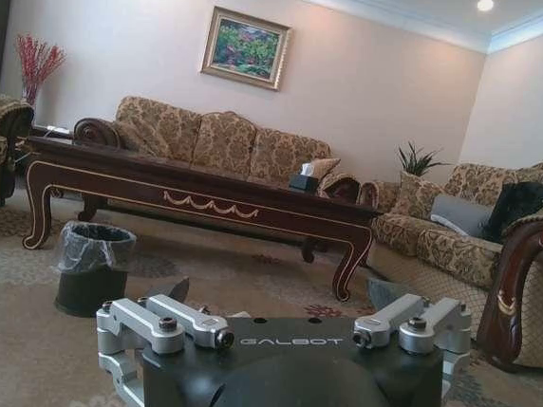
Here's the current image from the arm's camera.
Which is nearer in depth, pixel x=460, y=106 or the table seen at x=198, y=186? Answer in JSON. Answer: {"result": "table seen at x=198, y=186"}
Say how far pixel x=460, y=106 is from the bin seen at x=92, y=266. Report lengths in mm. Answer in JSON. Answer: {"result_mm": 4114}
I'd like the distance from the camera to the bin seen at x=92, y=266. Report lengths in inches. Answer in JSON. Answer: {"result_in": 45.6}
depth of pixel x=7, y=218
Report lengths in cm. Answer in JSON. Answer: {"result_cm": 199.7}
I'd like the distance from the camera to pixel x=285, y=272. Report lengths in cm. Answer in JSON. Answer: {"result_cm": 222.0}
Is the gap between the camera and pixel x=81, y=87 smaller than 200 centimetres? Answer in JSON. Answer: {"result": false}
